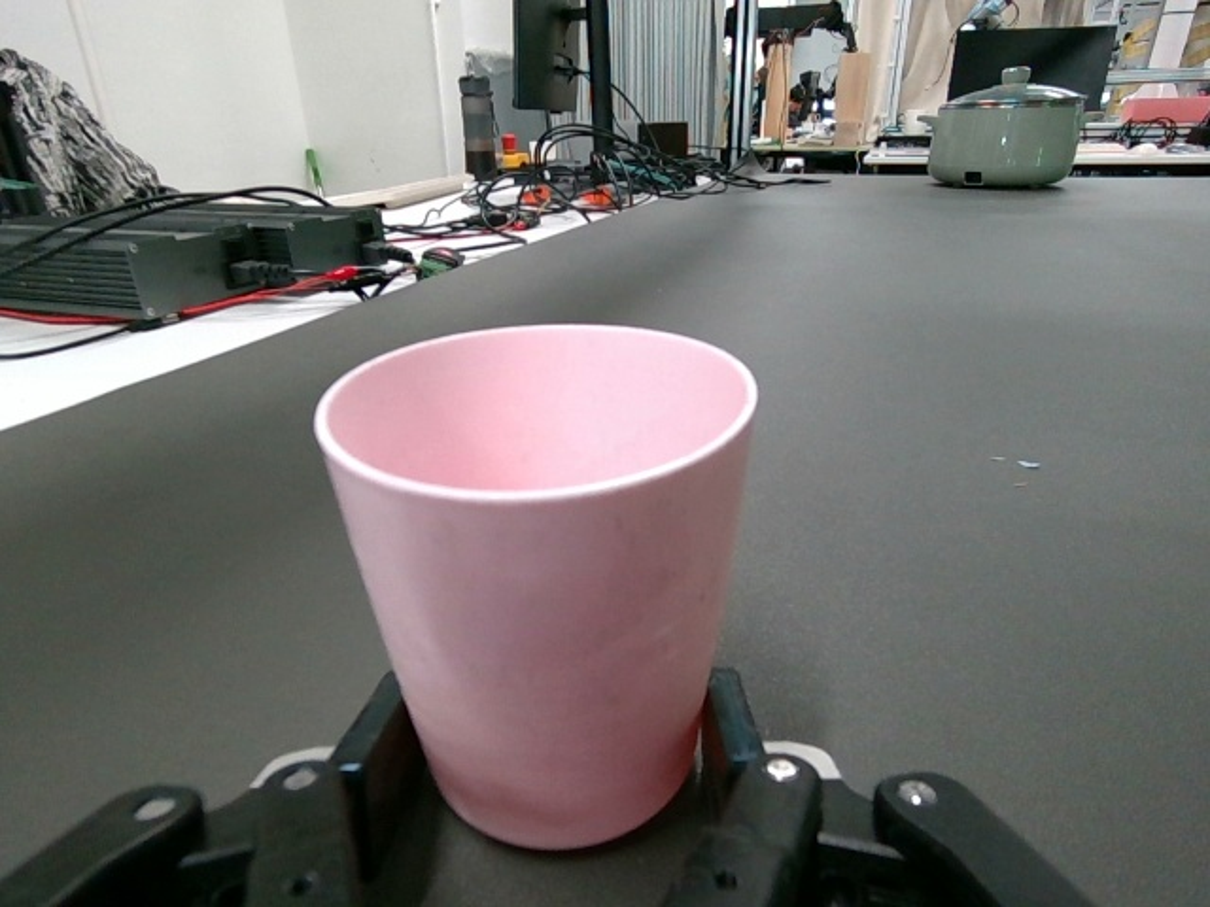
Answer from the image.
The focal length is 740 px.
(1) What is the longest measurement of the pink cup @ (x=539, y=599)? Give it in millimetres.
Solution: Best guess, 96 millimetres.
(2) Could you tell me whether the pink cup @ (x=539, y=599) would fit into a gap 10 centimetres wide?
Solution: Yes.
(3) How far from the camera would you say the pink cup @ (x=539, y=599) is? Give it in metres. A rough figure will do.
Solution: The depth is 0.10 metres.
